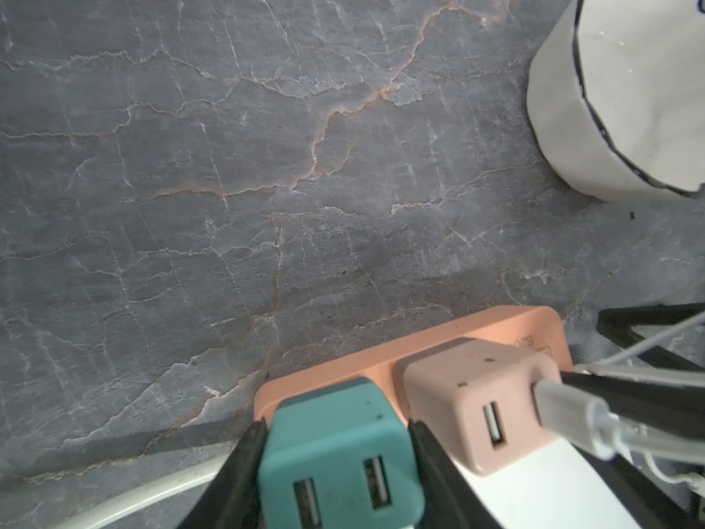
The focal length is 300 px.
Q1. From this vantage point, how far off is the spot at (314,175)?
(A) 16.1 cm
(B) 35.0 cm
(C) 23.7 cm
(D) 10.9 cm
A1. (A) 16.1 cm

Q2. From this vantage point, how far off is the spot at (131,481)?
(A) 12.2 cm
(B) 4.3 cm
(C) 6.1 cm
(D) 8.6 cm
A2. (A) 12.2 cm

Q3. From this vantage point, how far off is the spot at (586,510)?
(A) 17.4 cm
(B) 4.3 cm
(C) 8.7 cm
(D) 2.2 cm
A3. (A) 17.4 cm

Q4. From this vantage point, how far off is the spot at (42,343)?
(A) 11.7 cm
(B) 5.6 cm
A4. (A) 11.7 cm

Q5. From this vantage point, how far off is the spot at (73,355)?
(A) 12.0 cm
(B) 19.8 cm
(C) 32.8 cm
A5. (A) 12.0 cm

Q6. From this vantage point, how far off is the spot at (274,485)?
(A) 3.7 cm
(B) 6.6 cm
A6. (B) 6.6 cm

